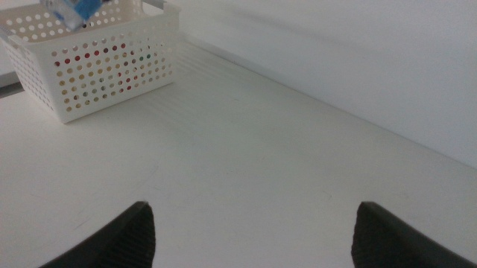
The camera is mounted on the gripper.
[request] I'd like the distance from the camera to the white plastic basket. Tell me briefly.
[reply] From where the picture was taken, the white plastic basket is about 55.9 centimetres away.
